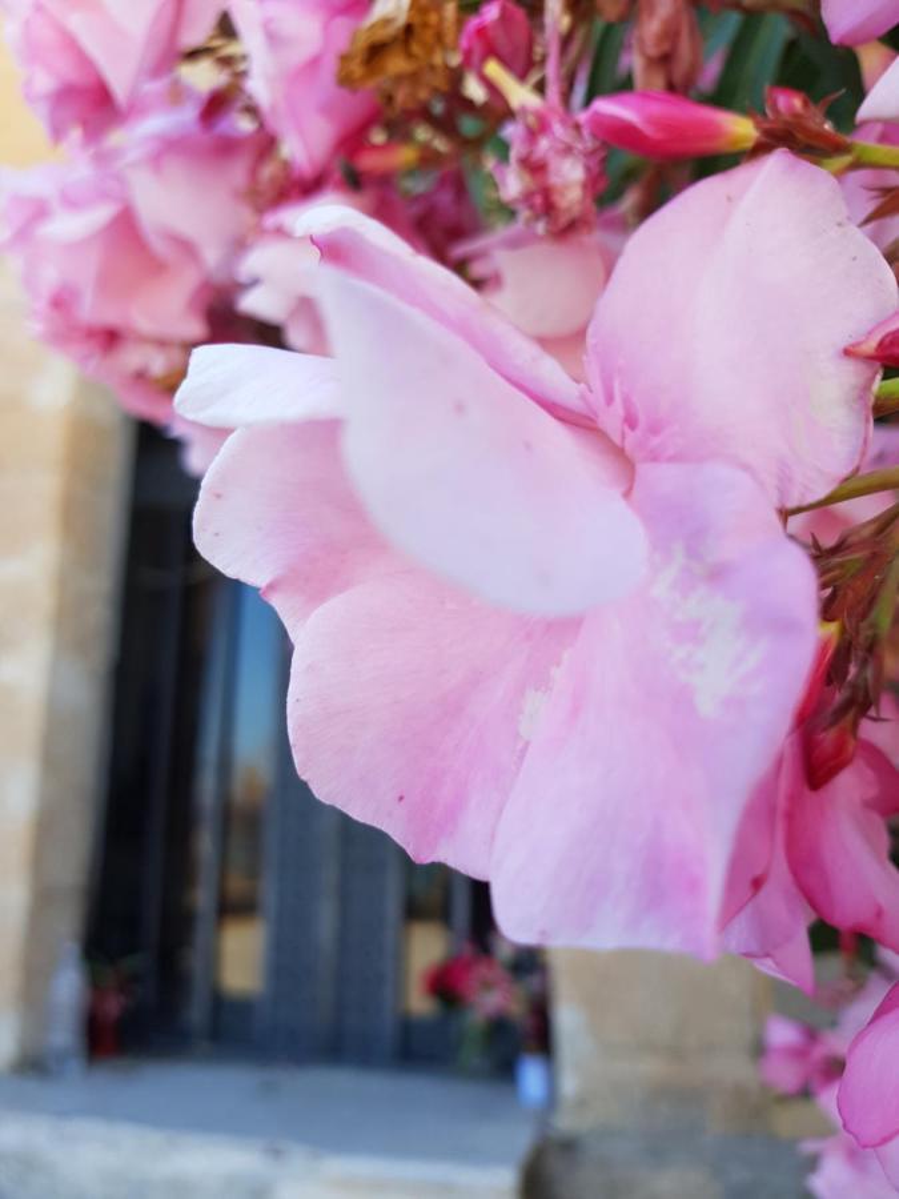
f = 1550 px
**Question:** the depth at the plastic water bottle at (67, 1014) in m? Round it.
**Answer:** 3.5

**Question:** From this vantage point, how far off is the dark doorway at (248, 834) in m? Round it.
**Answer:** 3.9

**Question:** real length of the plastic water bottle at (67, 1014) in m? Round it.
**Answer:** 0.3

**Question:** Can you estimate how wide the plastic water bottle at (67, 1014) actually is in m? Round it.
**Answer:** 0.1

